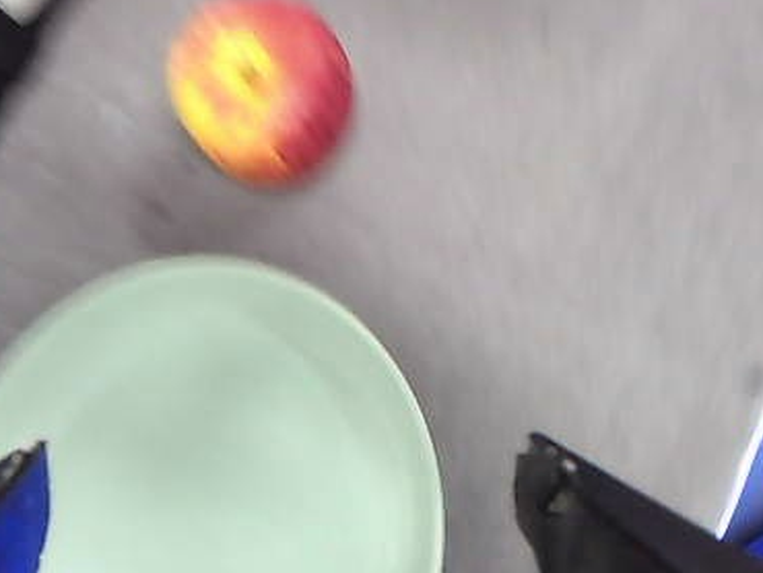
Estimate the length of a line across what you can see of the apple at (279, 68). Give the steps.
Actual size ≈ 6.9 cm
Opposite edges: (200, 148), (326, 23)
Size in pixels = √((326 - 200)² + (148 - 23)²) = 177 px
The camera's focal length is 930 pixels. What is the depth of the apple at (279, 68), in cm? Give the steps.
Distance = focal length · actual size / size in pixels = 930 · 6.9 / 177 = 36.3 cm
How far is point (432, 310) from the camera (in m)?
0.380
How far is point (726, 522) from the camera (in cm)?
32.8
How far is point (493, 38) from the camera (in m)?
0.411
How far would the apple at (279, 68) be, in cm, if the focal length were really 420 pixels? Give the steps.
Distance = focal length · actual size / size in pixels = 420 · 6.9 / 177 = 16.4 cm
